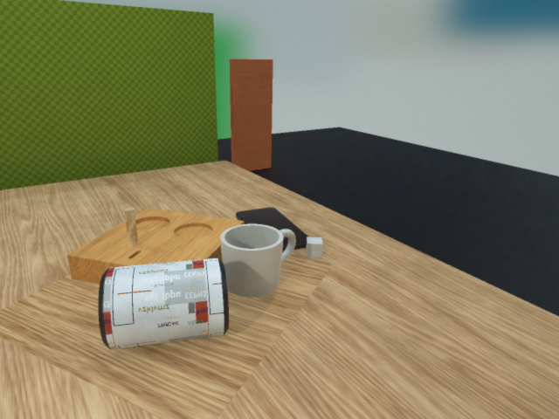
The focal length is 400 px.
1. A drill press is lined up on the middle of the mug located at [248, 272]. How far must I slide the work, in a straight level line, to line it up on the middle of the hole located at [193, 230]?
about 11.4 cm
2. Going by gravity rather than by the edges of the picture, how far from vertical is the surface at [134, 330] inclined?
about 2 deg
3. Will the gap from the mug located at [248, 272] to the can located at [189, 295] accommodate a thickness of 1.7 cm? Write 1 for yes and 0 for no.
1
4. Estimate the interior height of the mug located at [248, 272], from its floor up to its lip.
about 5.6 cm
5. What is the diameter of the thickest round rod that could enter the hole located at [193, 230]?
about 5.3 cm
